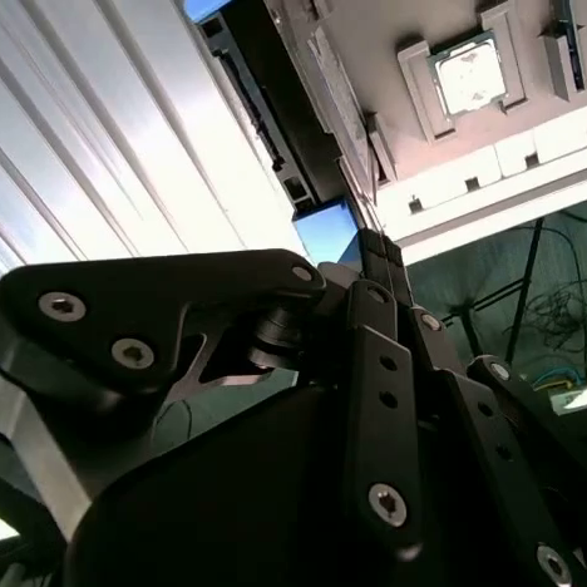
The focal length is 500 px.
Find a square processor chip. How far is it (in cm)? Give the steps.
Pixel: (469, 82)
Endpoints: (459, 45), (479, 107)
Apparent size = sqrt((479 - 459)**2 + (107 - 45)**2) = 65 px
Physical size ~ 3.5 cm
Depth = focal length * physical size / apparent size = 500 * 3.5 / 65 = 26.9 cm
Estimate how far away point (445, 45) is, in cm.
28.0
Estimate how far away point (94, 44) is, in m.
0.288
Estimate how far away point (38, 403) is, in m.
0.071
